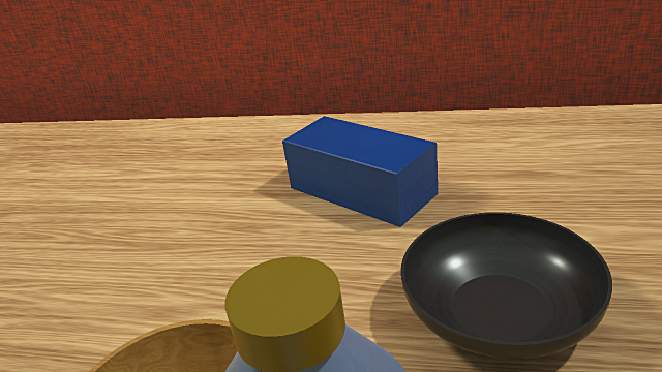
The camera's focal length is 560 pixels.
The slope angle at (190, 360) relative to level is 64 degrees.
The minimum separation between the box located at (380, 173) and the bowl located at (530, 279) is 5 cm.
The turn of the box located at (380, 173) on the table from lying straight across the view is 40 degrees.
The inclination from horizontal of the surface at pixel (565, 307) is 24 degrees.
